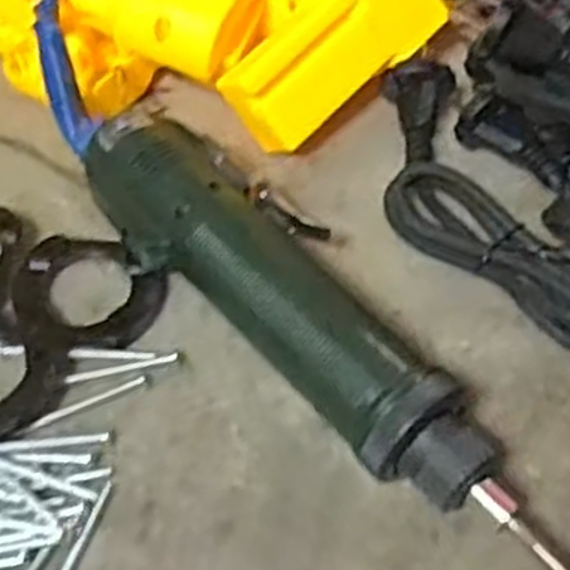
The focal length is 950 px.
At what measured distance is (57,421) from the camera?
352 millimetres

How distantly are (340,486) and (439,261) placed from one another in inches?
4.29

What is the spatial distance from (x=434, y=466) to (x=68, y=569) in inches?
5.02

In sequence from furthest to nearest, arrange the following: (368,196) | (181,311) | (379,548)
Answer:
(368,196) → (181,311) → (379,548)

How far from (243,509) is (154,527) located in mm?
32

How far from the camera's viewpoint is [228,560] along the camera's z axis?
1.082 feet

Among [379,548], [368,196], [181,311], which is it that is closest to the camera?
[379,548]

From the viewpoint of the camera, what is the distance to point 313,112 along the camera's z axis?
422 millimetres

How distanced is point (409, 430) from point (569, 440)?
0.07m

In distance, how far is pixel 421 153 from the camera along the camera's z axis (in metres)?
0.43

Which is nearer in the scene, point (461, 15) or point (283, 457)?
point (283, 457)

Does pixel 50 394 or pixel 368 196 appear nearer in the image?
pixel 50 394

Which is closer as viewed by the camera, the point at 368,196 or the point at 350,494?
the point at 350,494

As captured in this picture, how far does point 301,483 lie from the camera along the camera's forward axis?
347mm

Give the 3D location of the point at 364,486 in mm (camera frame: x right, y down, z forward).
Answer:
(27, 71, 346)

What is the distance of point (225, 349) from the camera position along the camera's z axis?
1.240ft

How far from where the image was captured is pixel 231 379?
0.37m

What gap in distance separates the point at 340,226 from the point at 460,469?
134 mm

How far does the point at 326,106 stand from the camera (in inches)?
16.69

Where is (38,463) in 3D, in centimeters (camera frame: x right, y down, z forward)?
(-8.9, 6.4, 34.1)

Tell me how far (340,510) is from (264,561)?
3.2 centimetres

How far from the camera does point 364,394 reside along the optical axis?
1.079ft

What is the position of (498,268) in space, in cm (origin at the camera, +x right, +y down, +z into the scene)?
(8.4, -0.7, 38.5)
